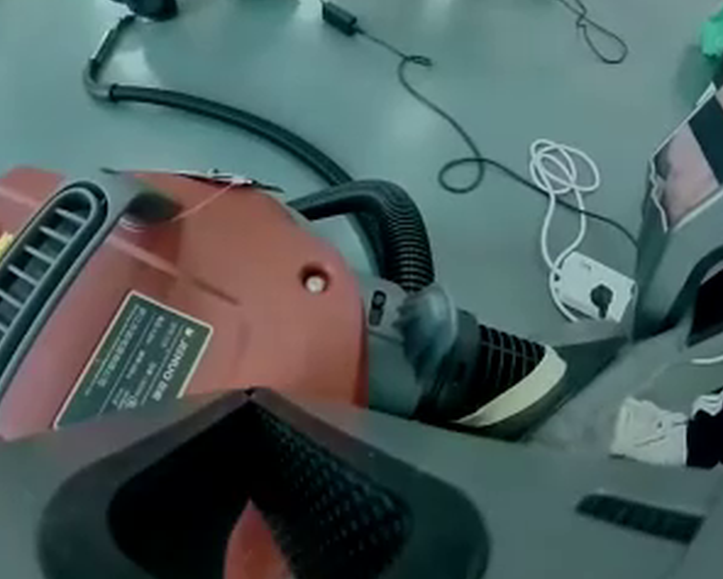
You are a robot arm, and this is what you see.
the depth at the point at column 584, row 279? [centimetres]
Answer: It's 67.7 centimetres away.
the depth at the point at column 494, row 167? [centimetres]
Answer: It's 76.3 centimetres away.
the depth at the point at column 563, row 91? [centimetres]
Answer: It's 89.6 centimetres away.
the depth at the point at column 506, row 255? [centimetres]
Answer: It's 69.0 centimetres away.
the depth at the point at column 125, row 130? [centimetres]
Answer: It's 65.3 centimetres away.
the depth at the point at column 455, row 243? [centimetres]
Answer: It's 67.9 centimetres away.
